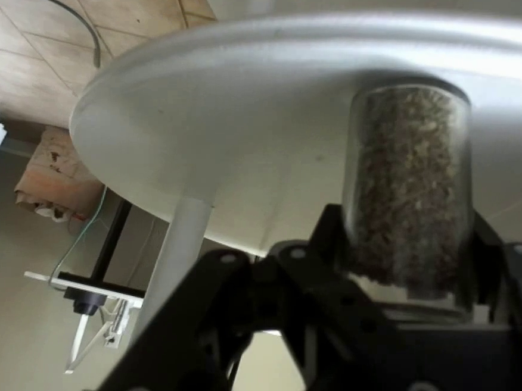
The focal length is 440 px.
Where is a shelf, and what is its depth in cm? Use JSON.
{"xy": [227, 142], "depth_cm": 23.6}
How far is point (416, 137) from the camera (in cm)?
14.2
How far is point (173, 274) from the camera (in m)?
0.347
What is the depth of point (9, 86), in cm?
198.5
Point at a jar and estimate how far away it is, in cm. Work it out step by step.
Pixel: (413, 183)
Opposite edges: (408, 79), (408, 297)
Span in pixels = 297 - 79 = 218 px
True span ≈ 7.3 cm
Depth = focal length * true span / span in pixels = 440 * 7.3 / 218 = 14.7 cm
